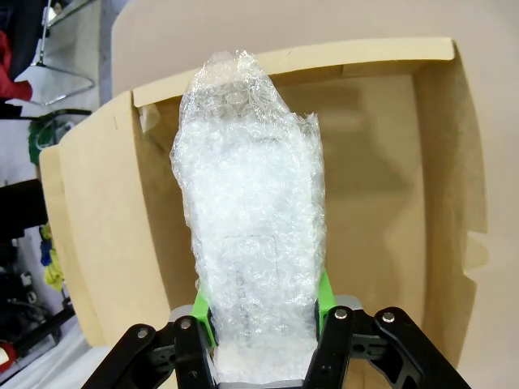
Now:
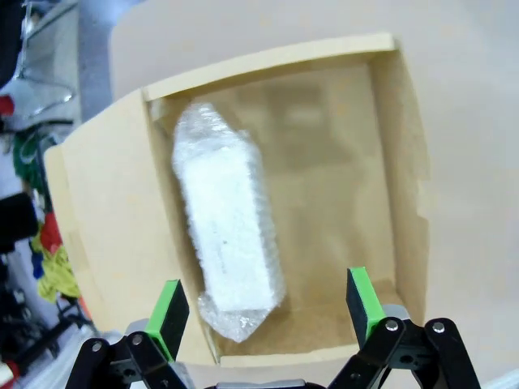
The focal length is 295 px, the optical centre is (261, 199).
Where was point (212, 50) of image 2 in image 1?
[226, 46]
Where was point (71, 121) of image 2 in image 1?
[89, 112]
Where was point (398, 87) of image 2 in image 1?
[454, 109]
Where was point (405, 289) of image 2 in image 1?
hidden
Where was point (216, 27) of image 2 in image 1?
[234, 19]
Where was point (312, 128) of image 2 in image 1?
[341, 149]
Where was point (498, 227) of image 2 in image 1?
out of view
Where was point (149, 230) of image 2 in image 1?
[135, 262]
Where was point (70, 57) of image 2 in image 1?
[92, 46]
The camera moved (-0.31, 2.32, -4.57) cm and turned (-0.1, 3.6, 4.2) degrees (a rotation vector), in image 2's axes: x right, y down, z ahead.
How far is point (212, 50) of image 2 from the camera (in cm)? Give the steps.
In image 1: (226, 46)
Lens distortion: too large to triangulate
Estimated depth ~ 26.8 cm
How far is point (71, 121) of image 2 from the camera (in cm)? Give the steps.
In image 1: (89, 112)
Lens distortion: too large to triangulate
Estimated depth ~ 127.0 cm
